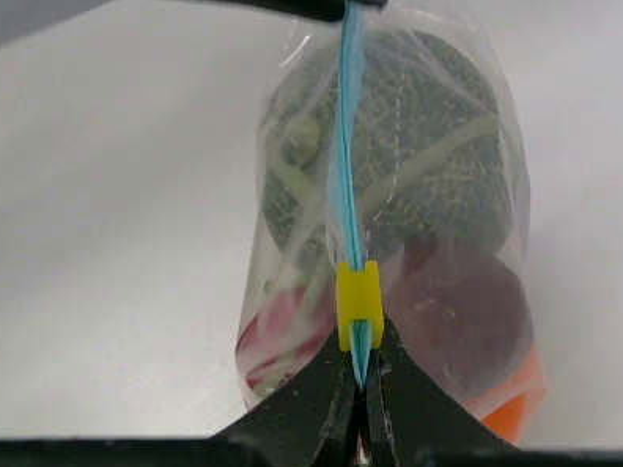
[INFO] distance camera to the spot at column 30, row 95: 0.562 m.
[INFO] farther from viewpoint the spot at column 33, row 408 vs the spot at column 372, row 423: The spot at column 33, row 408.
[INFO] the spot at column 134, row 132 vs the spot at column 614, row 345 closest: The spot at column 614, row 345.
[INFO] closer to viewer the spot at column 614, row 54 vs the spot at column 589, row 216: The spot at column 589, row 216.
